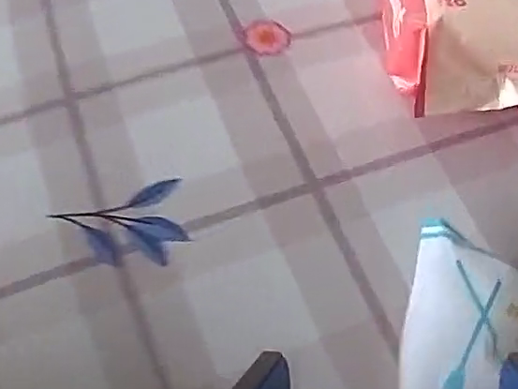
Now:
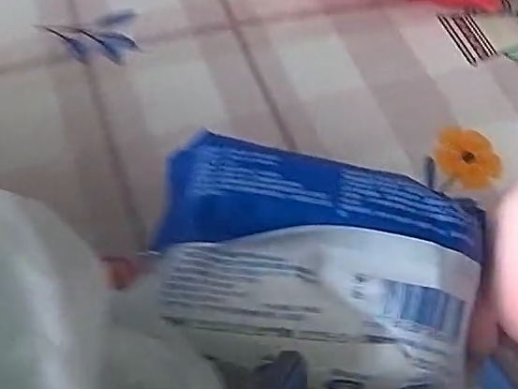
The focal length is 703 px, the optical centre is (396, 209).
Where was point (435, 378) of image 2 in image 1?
out of view
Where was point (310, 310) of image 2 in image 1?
out of view
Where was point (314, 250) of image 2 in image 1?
out of view
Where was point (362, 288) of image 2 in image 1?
out of view
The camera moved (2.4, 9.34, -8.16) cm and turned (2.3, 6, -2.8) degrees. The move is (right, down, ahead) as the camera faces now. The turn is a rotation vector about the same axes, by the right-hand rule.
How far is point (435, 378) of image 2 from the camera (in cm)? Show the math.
In image 1: out of view, so can't triangulate
Estimated depth: about 24.2 cm
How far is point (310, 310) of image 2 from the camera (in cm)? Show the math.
In image 1: out of view, so can't triangulate
Estimated depth: about 23.1 cm
